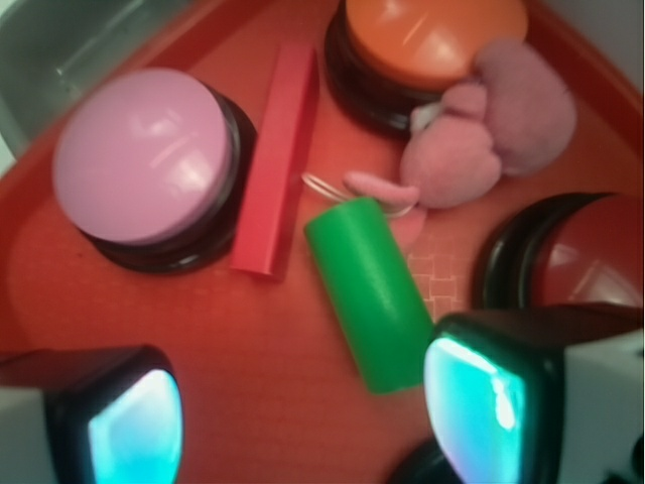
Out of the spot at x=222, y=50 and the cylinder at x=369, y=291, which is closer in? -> cylinder at x=369, y=291
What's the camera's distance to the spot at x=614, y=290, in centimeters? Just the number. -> 9.1
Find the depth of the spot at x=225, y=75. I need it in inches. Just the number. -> 6.2
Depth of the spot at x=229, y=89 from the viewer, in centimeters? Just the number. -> 15.5
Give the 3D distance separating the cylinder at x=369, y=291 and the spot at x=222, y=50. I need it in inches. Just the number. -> 5.5
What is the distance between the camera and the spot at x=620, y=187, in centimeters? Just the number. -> 13.2
